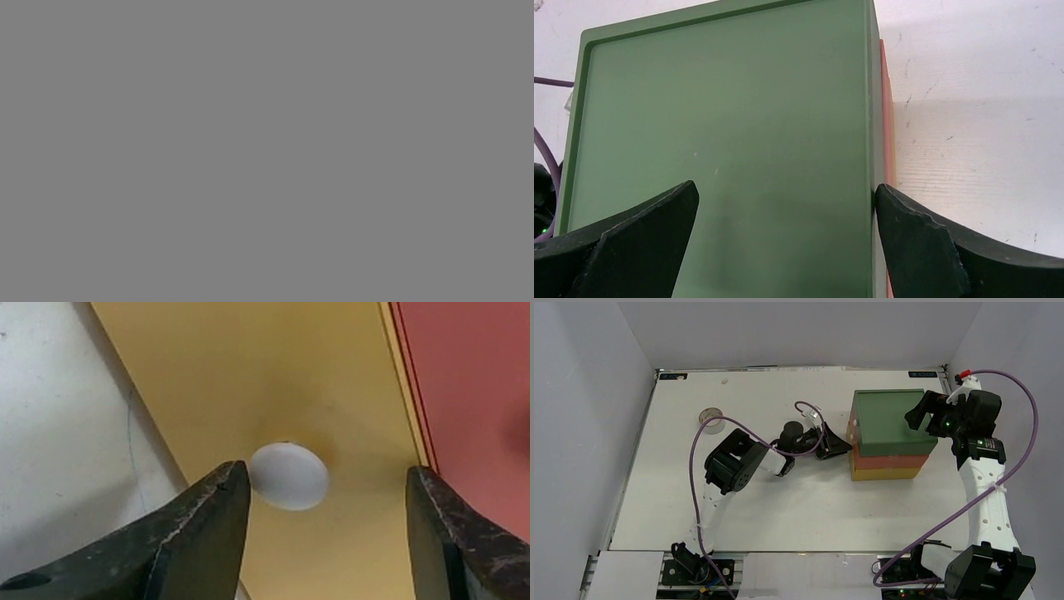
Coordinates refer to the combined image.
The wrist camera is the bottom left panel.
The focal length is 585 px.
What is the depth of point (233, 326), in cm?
12.9
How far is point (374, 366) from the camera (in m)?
0.127
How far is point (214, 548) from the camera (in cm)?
11.2
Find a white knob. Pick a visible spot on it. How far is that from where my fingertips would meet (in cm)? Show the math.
Where the fingertips would meet: pixel (325, 477), depth ~ 14.9 cm
White knob: pixel (287, 476), depth ~ 14.2 cm
Ahead = object depth - fingertip depth = 14.2 - 14.9 = -0.7 cm
Right of the fingertips ~ -0.9 cm
Down from the fingertips ~ -0.1 cm
Distance = sqrt(ahead**2 + right**2 + down**2) = sqrt((-0.7)**2 + (-0.9)**2 + (-0.1)**2) = 1.1 cm
